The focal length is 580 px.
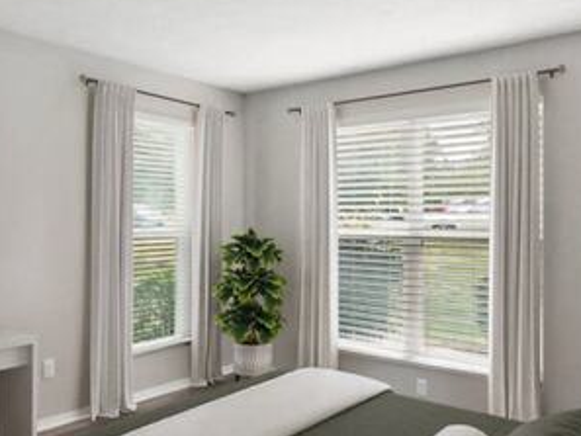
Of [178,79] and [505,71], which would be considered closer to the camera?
[505,71]

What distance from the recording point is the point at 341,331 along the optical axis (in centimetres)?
484

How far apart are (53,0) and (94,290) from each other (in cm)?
191

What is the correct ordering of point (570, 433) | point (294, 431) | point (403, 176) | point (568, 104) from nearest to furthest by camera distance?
point (570, 433), point (294, 431), point (568, 104), point (403, 176)

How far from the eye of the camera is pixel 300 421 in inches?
94.5

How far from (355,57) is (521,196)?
152 cm

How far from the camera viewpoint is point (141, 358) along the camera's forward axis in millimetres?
4556

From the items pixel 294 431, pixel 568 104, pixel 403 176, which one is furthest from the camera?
pixel 403 176

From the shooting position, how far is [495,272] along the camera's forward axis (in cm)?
390

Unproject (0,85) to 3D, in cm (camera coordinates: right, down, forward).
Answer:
(-183, -83, 369)

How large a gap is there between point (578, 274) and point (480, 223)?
721 mm

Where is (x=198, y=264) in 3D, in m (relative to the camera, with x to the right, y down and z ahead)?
(-0.78, 0.40, 4.87)

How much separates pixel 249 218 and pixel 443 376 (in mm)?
2254

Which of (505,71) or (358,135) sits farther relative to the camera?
(358,135)

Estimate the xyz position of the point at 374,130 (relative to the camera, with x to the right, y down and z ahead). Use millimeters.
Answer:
(659, -682, 4673)

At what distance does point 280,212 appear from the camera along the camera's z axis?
17.1 feet

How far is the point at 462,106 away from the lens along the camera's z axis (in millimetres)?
4193

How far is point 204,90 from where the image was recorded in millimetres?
5087

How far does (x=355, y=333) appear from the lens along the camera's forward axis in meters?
4.77

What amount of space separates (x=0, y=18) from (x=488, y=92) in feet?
10.3

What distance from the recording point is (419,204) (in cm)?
443

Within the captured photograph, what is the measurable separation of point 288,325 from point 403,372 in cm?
115

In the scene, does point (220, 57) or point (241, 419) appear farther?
point (220, 57)
